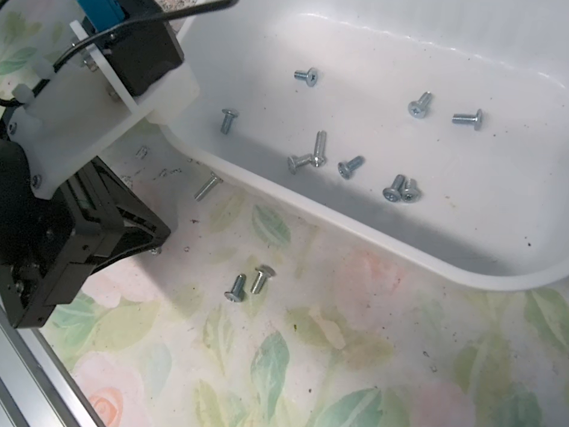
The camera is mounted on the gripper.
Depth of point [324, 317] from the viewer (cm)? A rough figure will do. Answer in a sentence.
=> The distance between the lens and point [324, 317] is 25 centimetres.
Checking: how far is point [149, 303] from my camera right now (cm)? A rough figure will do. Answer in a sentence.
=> Point [149, 303] appears at a camera distance of 28 centimetres.
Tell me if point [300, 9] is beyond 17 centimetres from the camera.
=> yes
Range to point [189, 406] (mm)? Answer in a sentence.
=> Seen from the camera, point [189, 406] lies at a depth of 251 millimetres.
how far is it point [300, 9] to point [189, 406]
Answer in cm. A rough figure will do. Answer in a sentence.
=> From point [300, 9] to point [189, 406] it is 28 centimetres.
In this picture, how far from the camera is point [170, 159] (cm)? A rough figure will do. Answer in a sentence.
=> The estimated depth of point [170, 159] from the camera is 31 centimetres.
